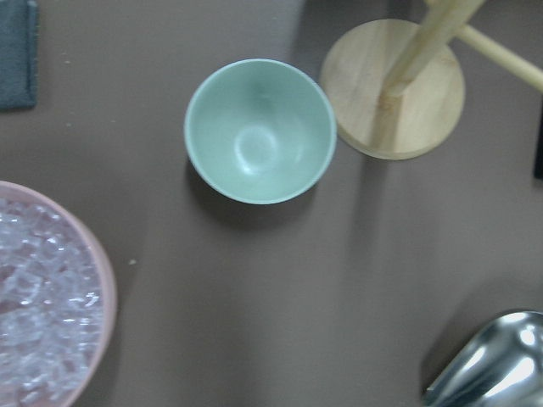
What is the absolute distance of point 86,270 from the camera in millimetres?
329

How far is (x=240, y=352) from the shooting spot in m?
0.384

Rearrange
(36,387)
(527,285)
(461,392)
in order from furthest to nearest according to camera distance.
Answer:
(527,285)
(461,392)
(36,387)

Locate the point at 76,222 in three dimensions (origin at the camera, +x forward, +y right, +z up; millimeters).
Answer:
(323, -161, -17)

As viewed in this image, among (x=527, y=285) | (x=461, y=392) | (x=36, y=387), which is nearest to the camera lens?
(x=36, y=387)

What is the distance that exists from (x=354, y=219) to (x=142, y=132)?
237 mm

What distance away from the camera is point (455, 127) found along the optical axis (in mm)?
413

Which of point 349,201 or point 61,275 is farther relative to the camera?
point 349,201

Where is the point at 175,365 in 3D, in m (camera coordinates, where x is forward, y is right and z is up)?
(0.381, -0.095, -0.159)

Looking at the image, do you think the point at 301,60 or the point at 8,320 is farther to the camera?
the point at 301,60

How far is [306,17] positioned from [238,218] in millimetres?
230

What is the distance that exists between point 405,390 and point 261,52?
0.374m

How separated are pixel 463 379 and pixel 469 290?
0.277ft

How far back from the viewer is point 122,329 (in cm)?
38.4

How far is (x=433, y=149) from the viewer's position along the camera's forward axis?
0.410m

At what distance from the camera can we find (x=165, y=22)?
42.2cm

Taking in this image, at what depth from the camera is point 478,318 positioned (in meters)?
0.390

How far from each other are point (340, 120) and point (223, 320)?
0.233 m

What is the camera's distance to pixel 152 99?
1.352 feet

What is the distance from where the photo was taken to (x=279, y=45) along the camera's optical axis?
42.0cm

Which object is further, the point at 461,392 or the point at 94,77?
the point at 94,77

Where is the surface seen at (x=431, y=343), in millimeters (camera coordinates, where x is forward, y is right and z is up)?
(387, 157, -140)

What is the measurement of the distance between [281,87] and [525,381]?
360 mm
